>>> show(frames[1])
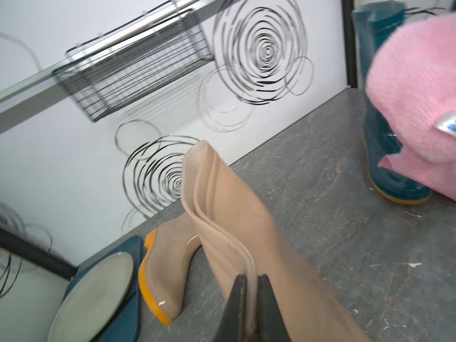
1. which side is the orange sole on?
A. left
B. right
A.
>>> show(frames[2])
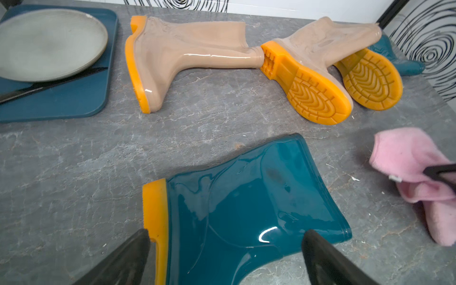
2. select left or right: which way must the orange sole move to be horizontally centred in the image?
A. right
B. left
B.
